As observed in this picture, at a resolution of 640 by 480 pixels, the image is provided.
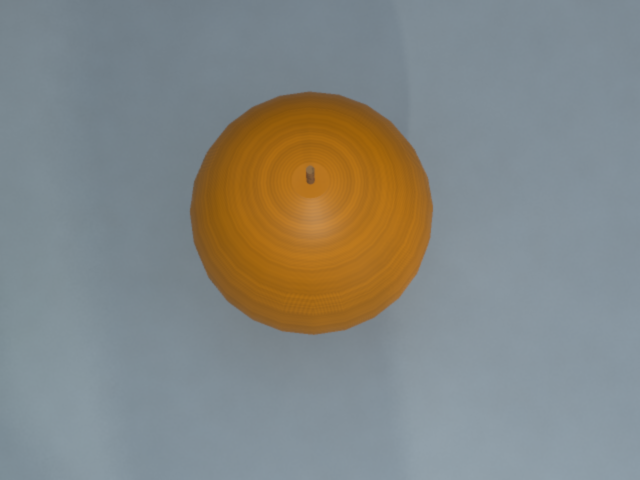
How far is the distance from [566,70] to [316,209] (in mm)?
134

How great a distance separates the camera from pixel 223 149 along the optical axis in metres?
0.419

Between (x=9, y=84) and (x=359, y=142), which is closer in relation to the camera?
(x=359, y=142)

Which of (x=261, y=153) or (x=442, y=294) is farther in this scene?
(x=442, y=294)

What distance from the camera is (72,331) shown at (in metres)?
0.465

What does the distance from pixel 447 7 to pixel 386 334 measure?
122 mm

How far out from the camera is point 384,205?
408 mm

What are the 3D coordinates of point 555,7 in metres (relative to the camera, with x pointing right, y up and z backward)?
(0.085, 0.084, -0.495)

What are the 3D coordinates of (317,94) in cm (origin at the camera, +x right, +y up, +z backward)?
(-0.1, 4.6, -43.0)

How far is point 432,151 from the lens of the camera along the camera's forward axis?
1.579 feet

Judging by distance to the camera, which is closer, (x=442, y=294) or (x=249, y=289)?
(x=249, y=289)

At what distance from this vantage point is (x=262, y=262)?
407mm

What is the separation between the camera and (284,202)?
1.323 feet

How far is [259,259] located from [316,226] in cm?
2.0

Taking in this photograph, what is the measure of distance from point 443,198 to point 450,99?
3.7 cm

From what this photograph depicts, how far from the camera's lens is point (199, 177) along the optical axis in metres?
0.426

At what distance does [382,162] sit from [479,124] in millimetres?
83

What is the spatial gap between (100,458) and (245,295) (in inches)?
3.28

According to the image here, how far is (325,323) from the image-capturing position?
42.2cm

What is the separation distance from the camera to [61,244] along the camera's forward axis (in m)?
0.473

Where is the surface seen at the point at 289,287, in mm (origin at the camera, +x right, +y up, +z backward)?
(-9, -14, -408)
